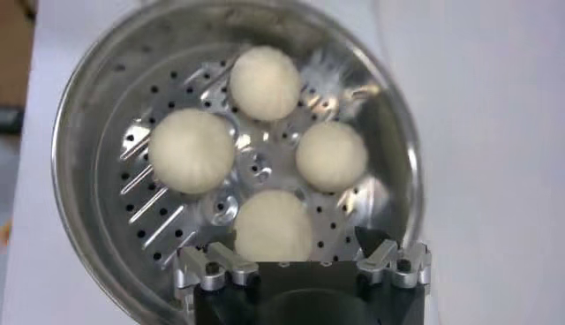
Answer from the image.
From the camera's viewpoint, is the steamer seen at (80,115) closer in than the spot at pixel (305,45)? (yes/no)
=> yes
How far is the spot at pixel (229,127) from where the picture was taken? (in cm)
=> 29.8 cm
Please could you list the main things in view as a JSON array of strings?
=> ["metal steamer", "white buns", "white table surface", "robot gripper"]
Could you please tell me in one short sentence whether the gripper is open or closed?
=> The gripper is open.
Camera-to-spot at pixel (143,33) range? (in cm)
=> 23.5 cm
At what distance from the camera does the baozi seen at (192,150) appear? (in cm)
=> 23.4 cm
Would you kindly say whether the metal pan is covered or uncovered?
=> Uncovered, with no lid on
